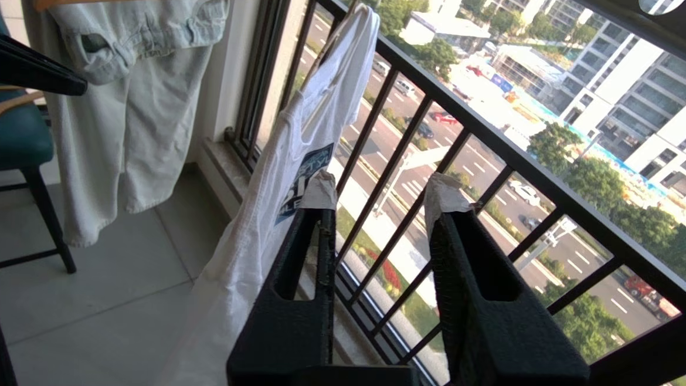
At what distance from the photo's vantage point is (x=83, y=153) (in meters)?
0.844

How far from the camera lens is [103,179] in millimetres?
905

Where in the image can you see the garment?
[301,161]

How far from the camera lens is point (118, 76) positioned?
29.14 inches

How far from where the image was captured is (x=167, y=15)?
756mm

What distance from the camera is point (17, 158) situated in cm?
87.7

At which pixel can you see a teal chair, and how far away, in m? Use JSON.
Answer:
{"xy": [7, 138], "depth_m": 0.857}

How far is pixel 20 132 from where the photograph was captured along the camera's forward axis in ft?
2.874

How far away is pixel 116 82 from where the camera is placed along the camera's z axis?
2.613 ft
